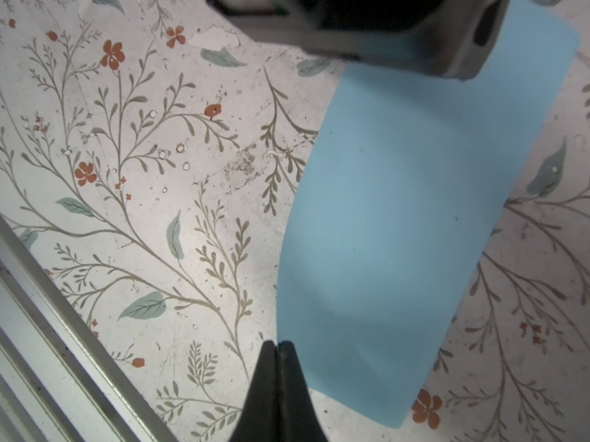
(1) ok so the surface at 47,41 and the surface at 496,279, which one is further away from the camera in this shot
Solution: the surface at 47,41
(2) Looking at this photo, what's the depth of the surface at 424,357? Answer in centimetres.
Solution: 14.0 cm
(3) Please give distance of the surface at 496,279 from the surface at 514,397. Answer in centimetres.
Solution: 5.7 cm
